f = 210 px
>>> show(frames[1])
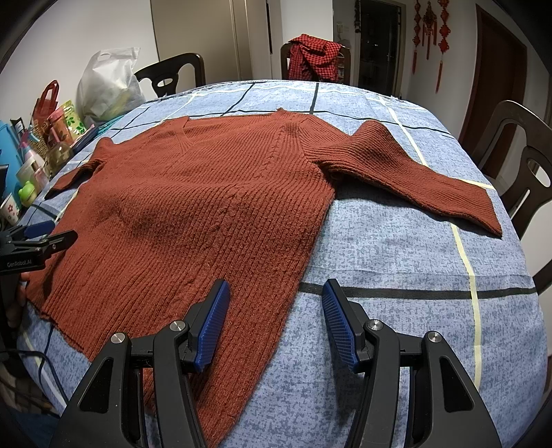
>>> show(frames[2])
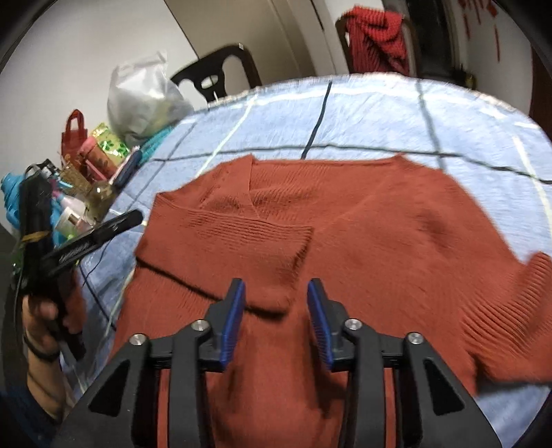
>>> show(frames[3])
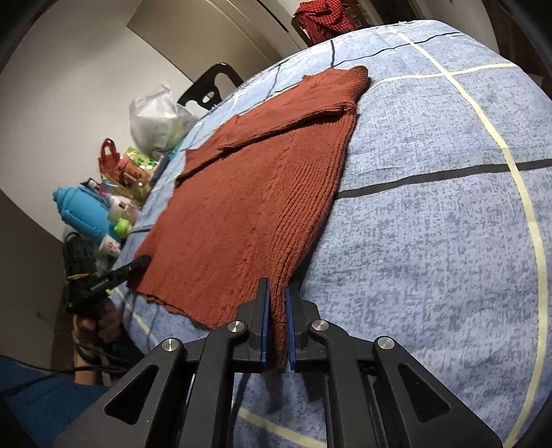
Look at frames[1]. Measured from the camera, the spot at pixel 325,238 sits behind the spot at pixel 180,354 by 8 cm.
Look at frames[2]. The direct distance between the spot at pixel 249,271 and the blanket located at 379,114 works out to 27 cm.
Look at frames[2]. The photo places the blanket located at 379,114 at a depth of 24 cm.
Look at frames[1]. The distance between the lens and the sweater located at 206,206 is 15 cm.
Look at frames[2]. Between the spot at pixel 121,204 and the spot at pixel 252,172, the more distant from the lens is the spot at pixel 121,204.
